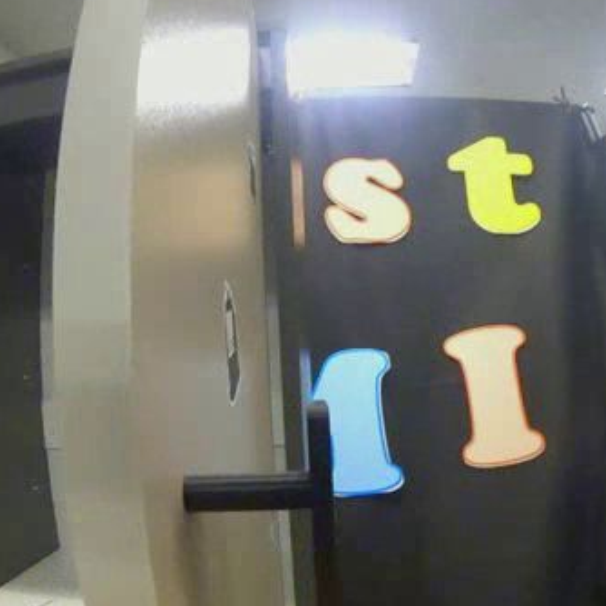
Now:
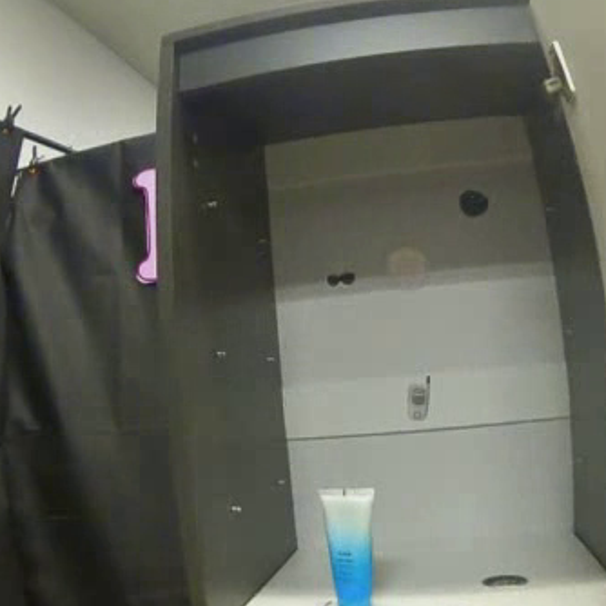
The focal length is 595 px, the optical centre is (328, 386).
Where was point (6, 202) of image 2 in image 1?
out of view
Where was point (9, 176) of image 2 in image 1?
out of view
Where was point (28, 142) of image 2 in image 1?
out of view
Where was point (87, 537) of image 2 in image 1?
out of view
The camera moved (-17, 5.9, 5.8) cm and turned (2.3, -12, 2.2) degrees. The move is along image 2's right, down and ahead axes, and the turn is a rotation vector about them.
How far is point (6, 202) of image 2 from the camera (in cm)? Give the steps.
Match in image 1: out of view, so can't triangulate
Estimated depth ≈ 119.7 cm
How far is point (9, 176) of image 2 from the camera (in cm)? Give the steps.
Match in image 1: out of view, so can't triangulate
Estimated depth ≈ 121.9 cm
